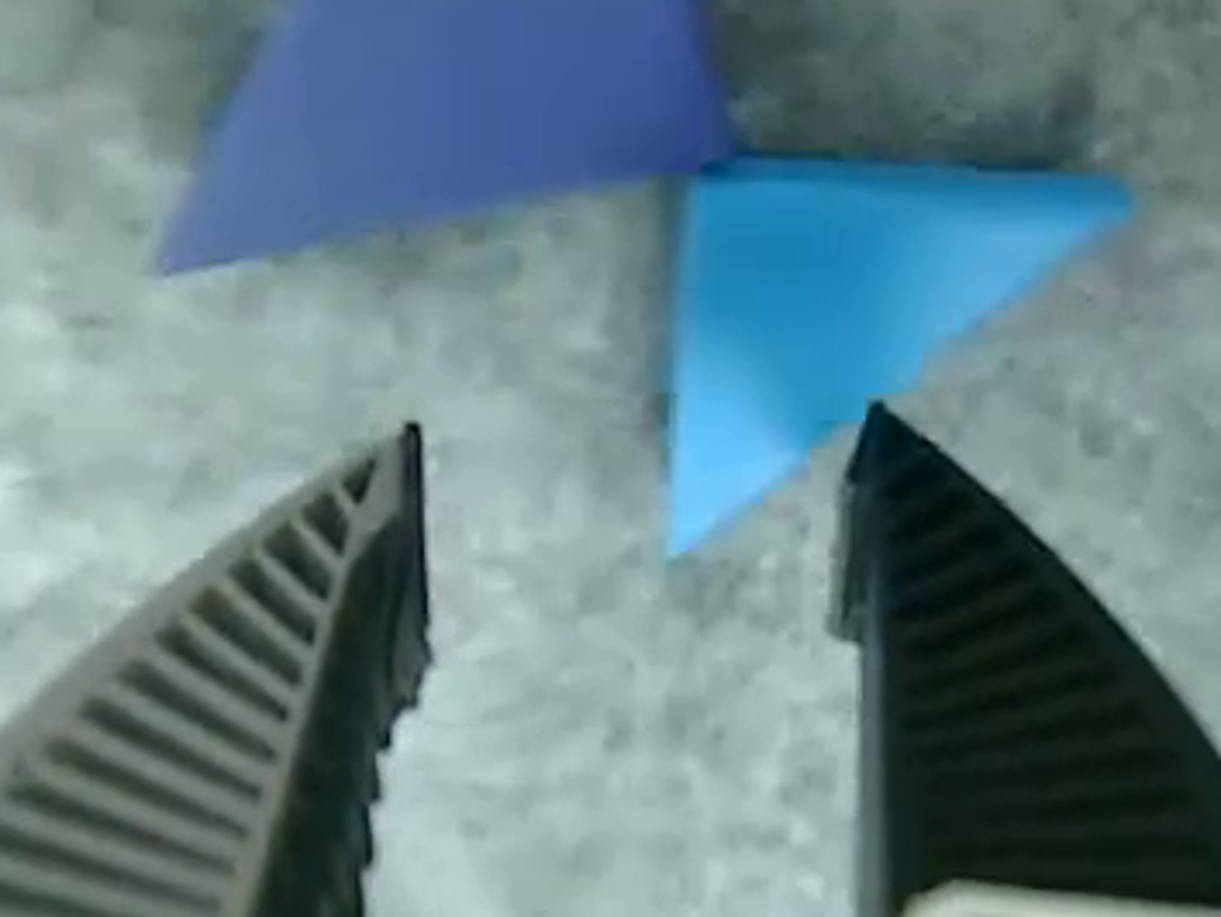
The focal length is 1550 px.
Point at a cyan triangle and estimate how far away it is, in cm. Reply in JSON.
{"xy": [832, 284], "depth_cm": 13.0}
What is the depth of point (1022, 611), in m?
0.10
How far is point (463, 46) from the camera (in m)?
0.13
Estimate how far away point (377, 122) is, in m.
0.13
